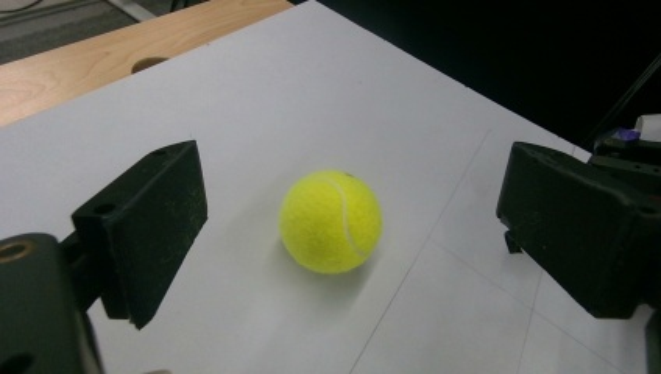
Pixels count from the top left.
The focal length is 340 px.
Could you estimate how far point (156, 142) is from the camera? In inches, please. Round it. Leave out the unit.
11
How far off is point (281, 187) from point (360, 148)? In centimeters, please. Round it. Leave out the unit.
9
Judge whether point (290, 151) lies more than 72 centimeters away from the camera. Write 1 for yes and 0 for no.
0
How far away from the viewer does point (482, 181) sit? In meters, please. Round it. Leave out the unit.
0.33
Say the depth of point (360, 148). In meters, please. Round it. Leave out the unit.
0.32
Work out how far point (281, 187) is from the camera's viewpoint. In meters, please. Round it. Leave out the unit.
0.27
